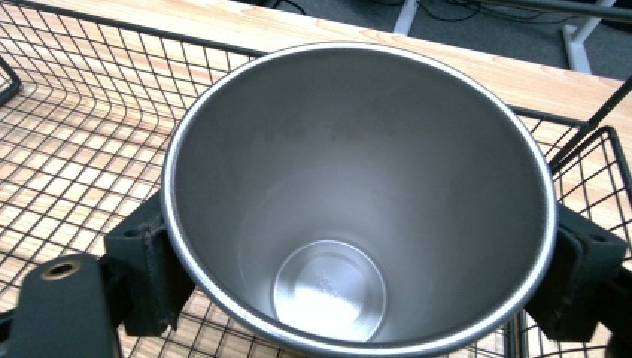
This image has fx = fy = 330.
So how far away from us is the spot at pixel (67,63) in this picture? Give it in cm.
Roughly 26.7 cm
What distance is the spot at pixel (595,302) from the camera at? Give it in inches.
Roughly 2.6 in
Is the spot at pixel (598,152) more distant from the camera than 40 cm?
No
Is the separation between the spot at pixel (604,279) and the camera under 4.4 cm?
No
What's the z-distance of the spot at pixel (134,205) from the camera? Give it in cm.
Roughly 19.3 cm
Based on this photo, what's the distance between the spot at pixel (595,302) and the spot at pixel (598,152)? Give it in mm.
Roughly 226 mm
